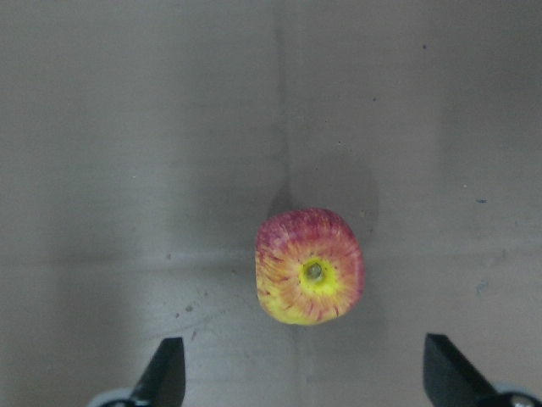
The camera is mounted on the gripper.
Question: Going 1.7 inches along the direction the fingers point: short of the apple still?
Answer: yes

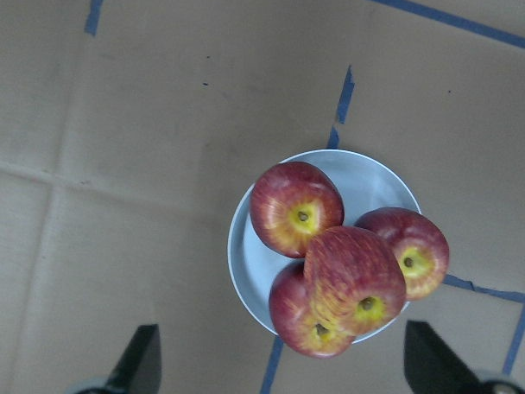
Question: Going 4.3 inches along the direction the fingers point: short of the darker red apple seen at (299, 328) still?
Answer: yes

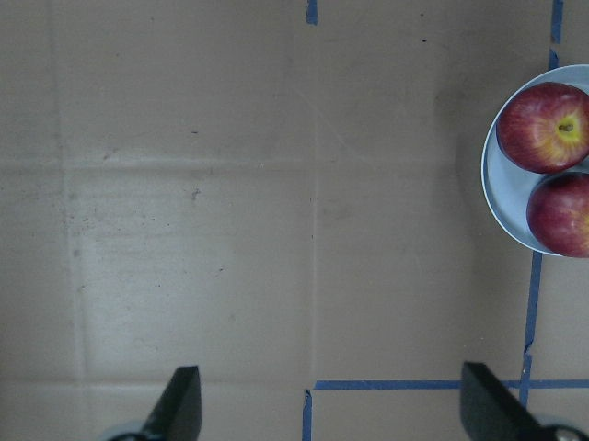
Question: Going 4 inches along the direction the fingers point: short of the apple seen at (543, 126) still?
Answer: yes

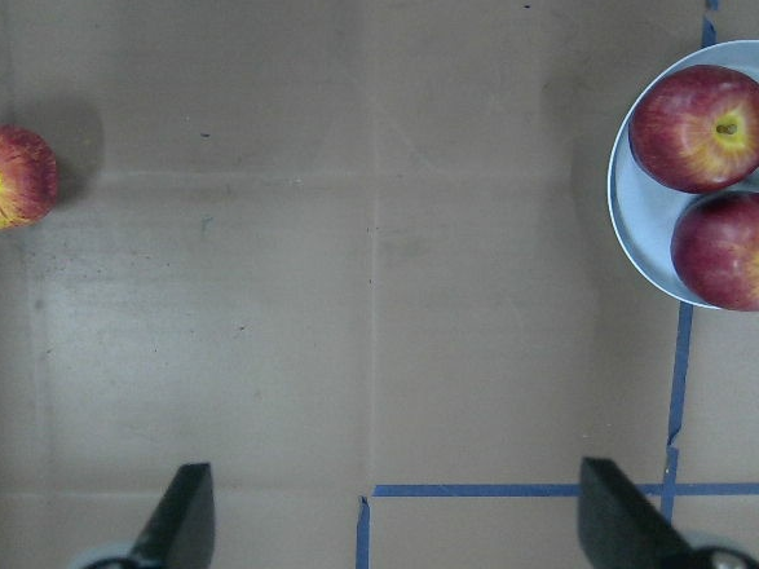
Question: Going 6 inches along the direction the fingers point: short of the darker red apple seen at (714, 246) still?
Answer: yes

